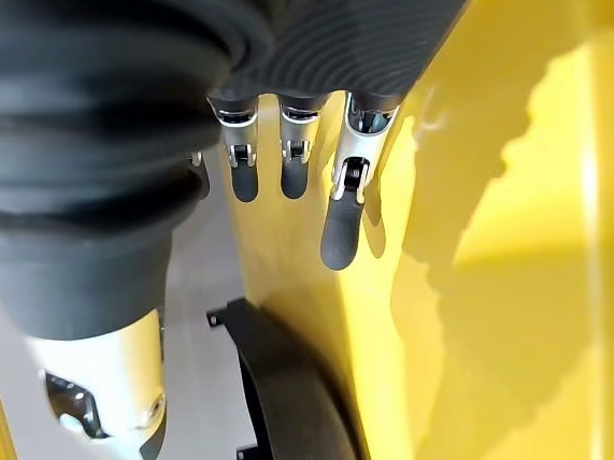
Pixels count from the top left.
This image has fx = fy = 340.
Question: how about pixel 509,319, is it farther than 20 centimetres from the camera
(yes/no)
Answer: No

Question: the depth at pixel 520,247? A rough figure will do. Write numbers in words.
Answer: Ten centimetres

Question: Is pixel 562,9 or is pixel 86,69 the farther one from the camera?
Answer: Pixel 562,9

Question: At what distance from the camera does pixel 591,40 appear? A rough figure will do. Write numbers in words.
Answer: Eight centimetres

